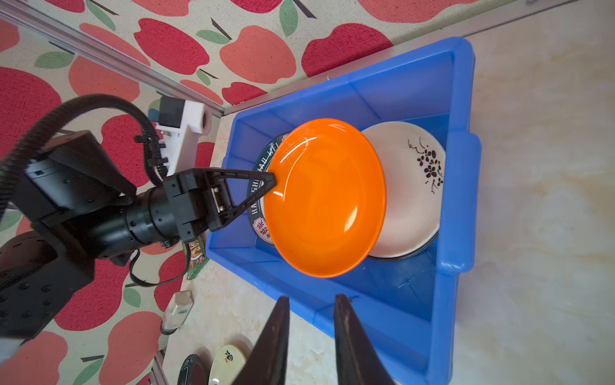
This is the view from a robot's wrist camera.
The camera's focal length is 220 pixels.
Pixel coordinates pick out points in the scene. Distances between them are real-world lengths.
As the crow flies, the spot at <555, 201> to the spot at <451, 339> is 15.0 centimeters.
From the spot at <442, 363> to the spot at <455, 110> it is 16.0 centimeters.
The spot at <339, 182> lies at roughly 22.6 centimeters from the camera.
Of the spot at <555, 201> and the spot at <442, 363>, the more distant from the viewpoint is the spot at <555, 201>.
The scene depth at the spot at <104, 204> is 21.0 centimeters.
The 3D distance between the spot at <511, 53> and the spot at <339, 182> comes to 21.9 centimeters.
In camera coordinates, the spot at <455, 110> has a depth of 15.9 centimeters.
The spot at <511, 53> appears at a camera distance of 22.4 centimeters.
